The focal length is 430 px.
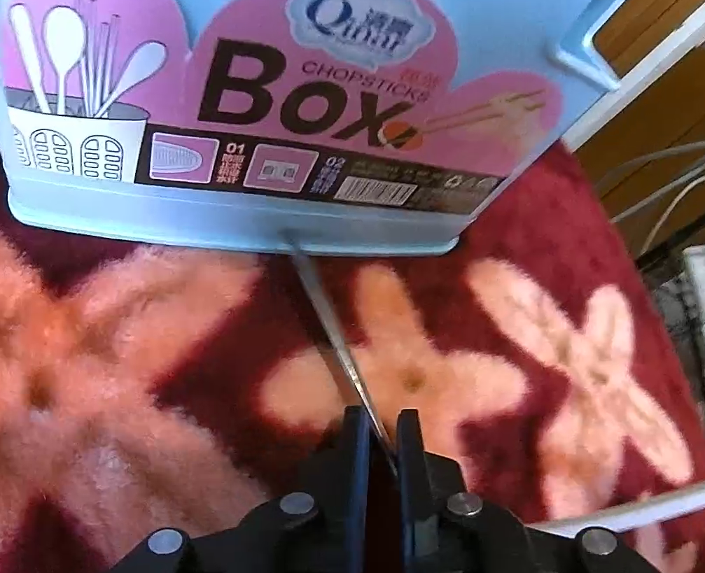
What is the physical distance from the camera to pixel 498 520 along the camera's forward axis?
0.070m

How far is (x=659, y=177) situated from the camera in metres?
0.876

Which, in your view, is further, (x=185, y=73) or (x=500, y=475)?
(x=500, y=475)

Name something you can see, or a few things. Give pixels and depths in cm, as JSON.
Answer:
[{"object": "box", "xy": [276, 54], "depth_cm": 8.6}]

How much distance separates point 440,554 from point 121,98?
0.122m

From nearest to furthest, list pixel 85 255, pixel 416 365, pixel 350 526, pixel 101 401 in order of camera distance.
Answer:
pixel 350 526
pixel 101 401
pixel 85 255
pixel 416 365

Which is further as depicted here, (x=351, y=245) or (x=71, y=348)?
(x=351, y=245)

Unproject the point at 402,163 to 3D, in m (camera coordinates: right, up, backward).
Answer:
(0.015, 0.039, -0.131)

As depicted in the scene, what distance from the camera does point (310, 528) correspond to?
7.2cm

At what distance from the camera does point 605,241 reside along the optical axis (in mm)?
279

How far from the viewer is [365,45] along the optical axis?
87 millimetres

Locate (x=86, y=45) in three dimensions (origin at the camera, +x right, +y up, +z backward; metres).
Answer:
(-0.061, 0.055, -0.072)

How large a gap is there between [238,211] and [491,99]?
8.5 cm

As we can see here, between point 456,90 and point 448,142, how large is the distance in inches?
0.86

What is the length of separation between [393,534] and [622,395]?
0.529ft

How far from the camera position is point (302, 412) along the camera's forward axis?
127 millimetres

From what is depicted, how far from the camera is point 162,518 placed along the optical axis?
9.4cm

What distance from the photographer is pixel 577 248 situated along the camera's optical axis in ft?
0.831
